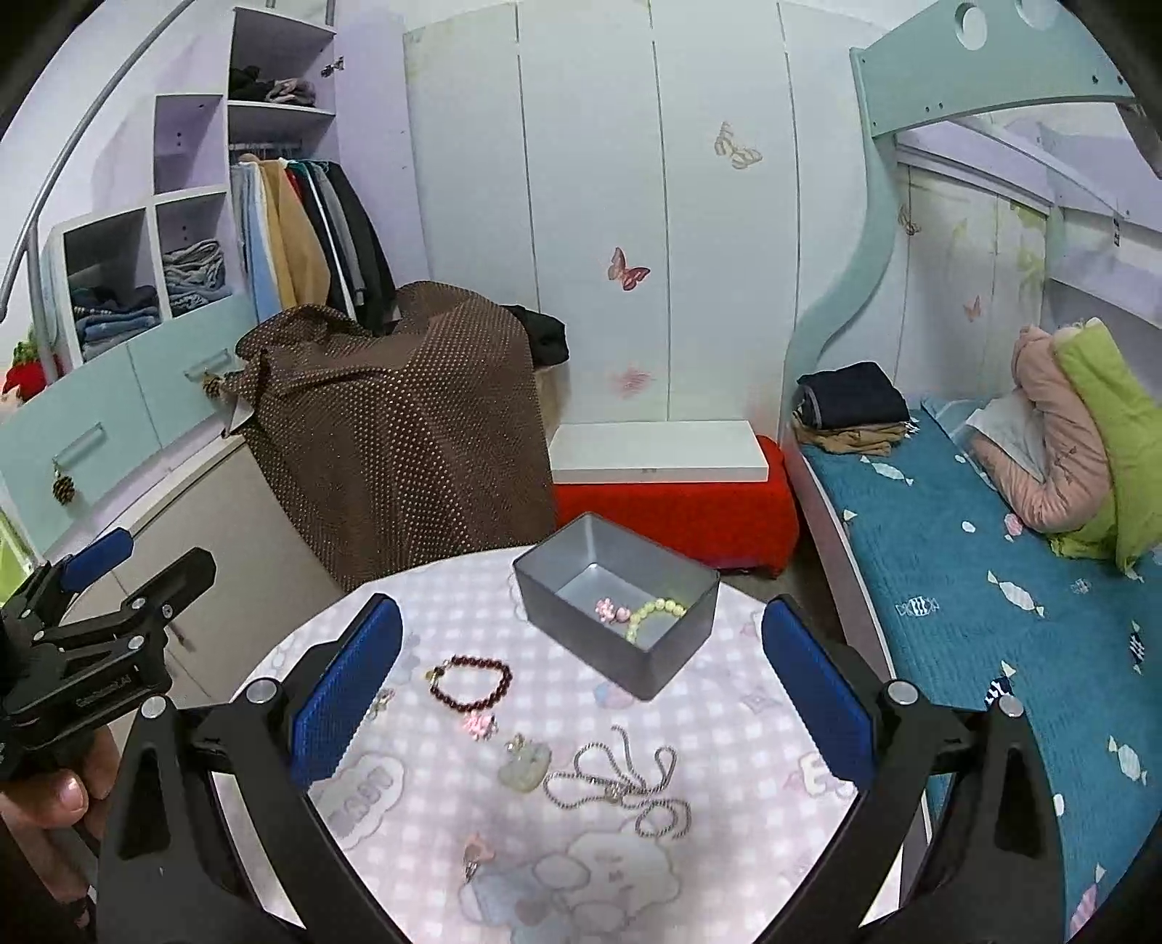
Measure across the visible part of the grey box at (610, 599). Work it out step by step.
True span ≈ 11.3 cm
Opposite edges: (574, 653), (651, 541)
Apparent span = sqrt((651 - 574)^2 + (653 - 541)^2) = 136 px
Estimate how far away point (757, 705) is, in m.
0.287
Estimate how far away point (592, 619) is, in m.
0.302
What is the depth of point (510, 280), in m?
1.287
